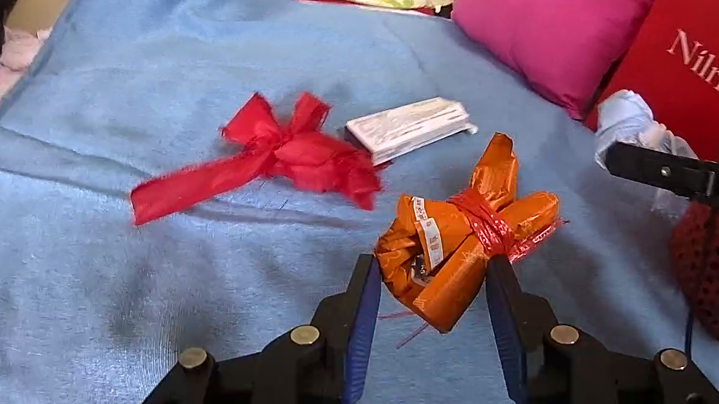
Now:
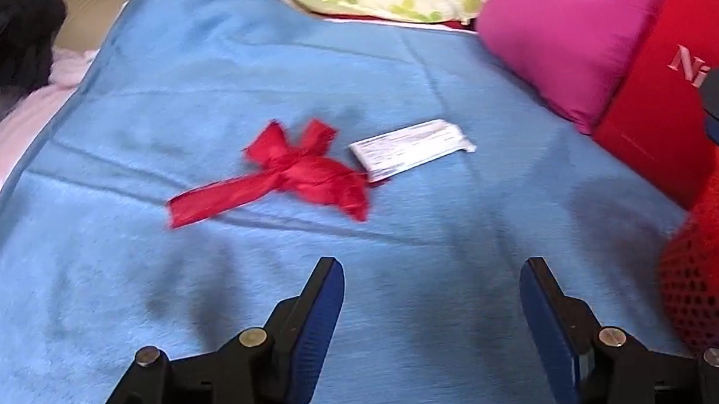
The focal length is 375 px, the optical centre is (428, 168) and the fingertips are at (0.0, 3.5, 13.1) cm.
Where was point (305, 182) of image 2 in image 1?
[302, 163]
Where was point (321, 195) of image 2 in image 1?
[321, 178]
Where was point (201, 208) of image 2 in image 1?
[172, 199]
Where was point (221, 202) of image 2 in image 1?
[197, 190]
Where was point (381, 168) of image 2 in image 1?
[384, 149]
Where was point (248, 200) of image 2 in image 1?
[231, 187]
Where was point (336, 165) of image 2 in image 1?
[336, 144]
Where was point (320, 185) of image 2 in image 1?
[320, 167]
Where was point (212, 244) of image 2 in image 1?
[187, 244]
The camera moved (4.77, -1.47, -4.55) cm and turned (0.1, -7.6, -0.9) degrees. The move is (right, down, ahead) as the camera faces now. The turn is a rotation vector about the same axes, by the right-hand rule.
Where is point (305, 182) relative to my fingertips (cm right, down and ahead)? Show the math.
Same point in image 1: (302, 163)
Lens distortion: small
Without the rotation = (302, 163) rotated by (-0.1, 7.6, 0.9) degrees = (355, 162)
Shift in x = 355 - 305 = 50 px
Pixels from centre = 355 - 428 = -73 px
Depth = (focal length * move right - pixels from centre * move ahead) / shift = (375 * 4.77 - (-73) * (-4.55)) / 50 = (1788.75 - 332.15) / 50 = 1456.6 / 50 = 29.1 cm
Right of the camera: about -9.9 cm
Down from the camera: about 1.1 cm
From the fingertips = (right, down, depth) - fingertips = (-9.9, 1.1, 29.1) - (0.0, 3.5, 13.1) = (-9.9, -2.4, 16.0) cm
Would the fingertips close on that exact spot? no
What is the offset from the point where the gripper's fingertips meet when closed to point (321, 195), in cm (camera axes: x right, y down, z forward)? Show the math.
Same point in image 1: (321, 178)
Lens distortion: small
Without the rotation = (321, 178) rotated by (-0.1, 7.6, 0.9) degrees = (373, 177)
Shift in x = 373 - 321 = 52 px
Pixels from centre = 373 - 428 = -55 px
Depth = (focal length * move right - pixels from centre * move ahead) / shift = (375 * 4.77 - (-55) * (-4.55)) / 52 = (1788.75 - 250.25) / 52 = 1538.5 / 52 = 29.6 cm
Right of the camera: about -8.7 cm
Down from the camera: about 2.1 cm
From the fingertips = (right, down, depth) - fingertips = (-8.7, 2.1, 29.6) - (0.0, 3.5, 13.1) = (-8.7, -1.4, 16.5) cm
Would the fingertips close on that exact spot? no
